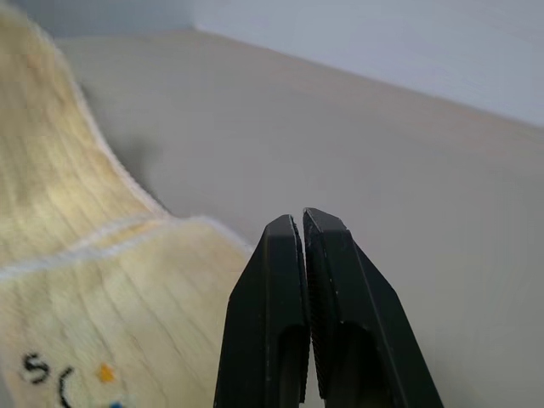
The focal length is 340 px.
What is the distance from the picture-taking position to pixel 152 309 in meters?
0.179

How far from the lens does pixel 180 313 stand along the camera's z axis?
0.586 feet

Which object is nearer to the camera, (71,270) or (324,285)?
(324,285)

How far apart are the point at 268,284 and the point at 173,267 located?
0.501 feet

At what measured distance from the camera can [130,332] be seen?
168mm

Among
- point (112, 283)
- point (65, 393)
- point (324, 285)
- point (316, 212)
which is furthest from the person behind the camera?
point (112, 283)

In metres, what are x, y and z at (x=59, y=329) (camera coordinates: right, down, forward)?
(-0.106, 0.064, 0.168)

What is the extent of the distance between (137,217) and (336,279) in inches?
8.32

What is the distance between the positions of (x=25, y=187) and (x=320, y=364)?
277 mm

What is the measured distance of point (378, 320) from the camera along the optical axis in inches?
2.39

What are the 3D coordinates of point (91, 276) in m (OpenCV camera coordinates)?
(-0.104, 0.043, 0.195)

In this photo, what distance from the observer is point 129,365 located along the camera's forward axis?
155mm

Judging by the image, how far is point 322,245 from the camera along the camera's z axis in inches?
2.91

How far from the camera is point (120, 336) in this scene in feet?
0.545

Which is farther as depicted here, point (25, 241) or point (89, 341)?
point (25, 241)

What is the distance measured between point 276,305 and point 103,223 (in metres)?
0.211

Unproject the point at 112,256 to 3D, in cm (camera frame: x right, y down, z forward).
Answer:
(-9.8, 3.4, 21.0)

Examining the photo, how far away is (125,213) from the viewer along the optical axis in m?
0.249

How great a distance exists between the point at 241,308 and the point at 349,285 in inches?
0.84

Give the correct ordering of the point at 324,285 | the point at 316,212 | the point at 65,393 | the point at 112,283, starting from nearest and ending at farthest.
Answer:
1. the point at 324,285
2. the point at 316,212
3. the point at 65,393
4. the point at 112,283

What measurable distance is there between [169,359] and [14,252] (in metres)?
0.129

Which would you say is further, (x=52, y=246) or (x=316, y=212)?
(x=52, y=246)

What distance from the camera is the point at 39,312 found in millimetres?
175
